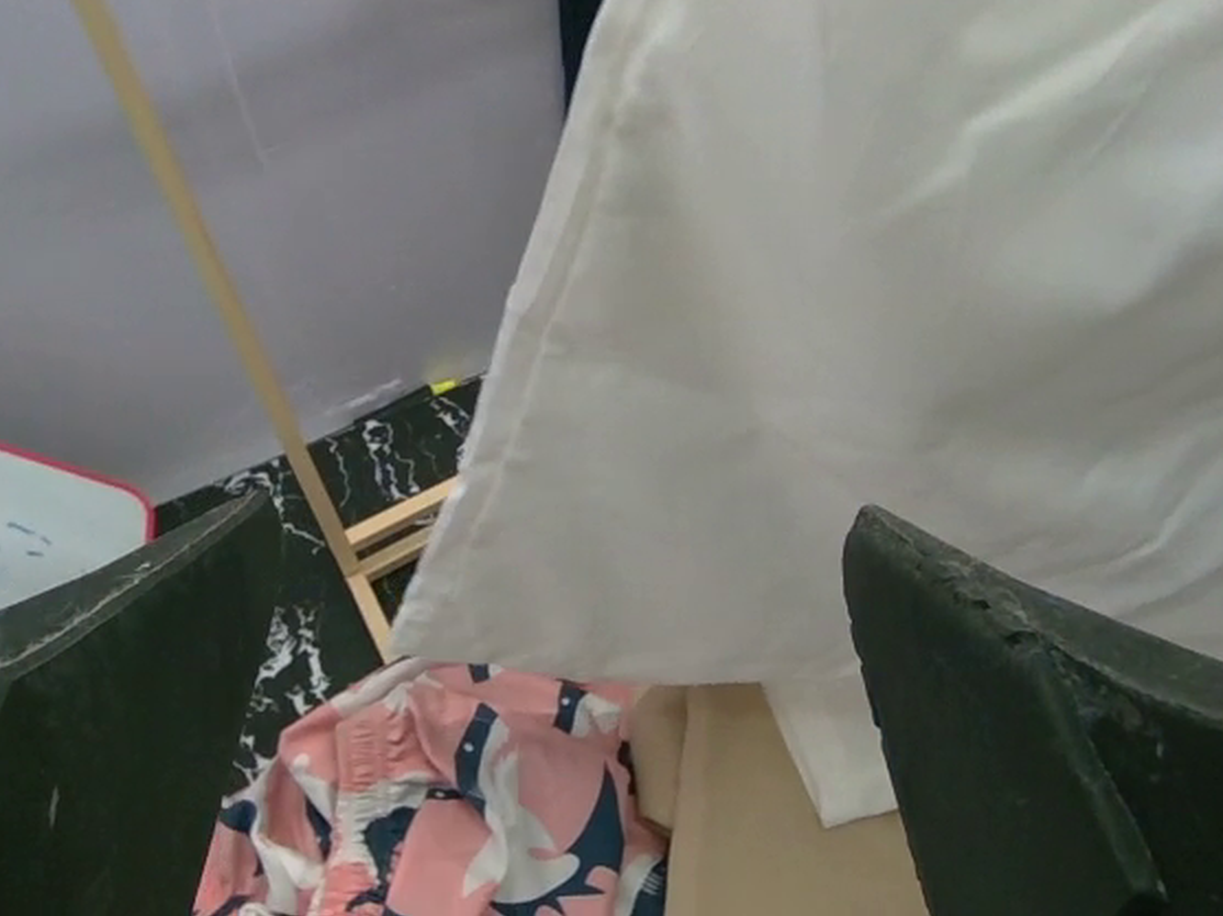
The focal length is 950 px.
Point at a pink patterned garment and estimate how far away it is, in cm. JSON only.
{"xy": [435, 807], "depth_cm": 46.8}
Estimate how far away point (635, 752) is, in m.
0.508
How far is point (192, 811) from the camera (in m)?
0.114
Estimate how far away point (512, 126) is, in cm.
76.2
